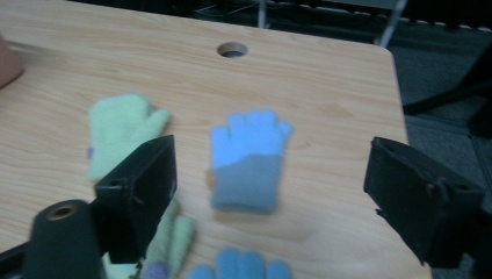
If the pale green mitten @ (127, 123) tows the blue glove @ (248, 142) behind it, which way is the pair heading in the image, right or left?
left

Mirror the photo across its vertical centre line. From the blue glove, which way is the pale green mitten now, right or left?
right

